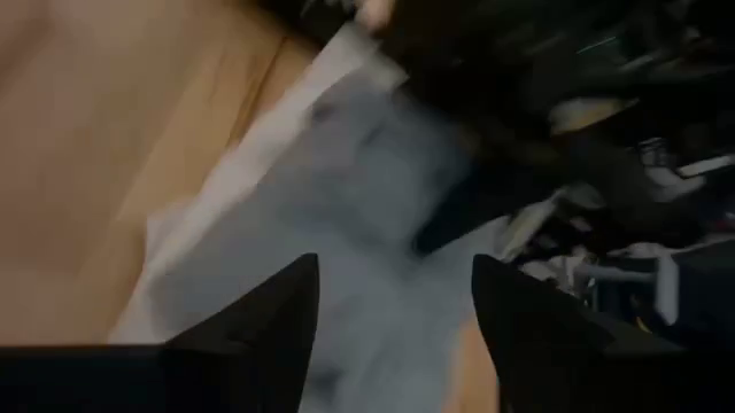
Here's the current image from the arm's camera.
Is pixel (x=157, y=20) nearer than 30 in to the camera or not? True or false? True
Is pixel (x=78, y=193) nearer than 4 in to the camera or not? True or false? False
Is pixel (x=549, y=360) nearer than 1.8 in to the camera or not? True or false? False
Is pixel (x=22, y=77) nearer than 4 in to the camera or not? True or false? False
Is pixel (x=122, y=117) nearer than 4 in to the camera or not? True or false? False
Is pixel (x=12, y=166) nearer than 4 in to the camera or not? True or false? False
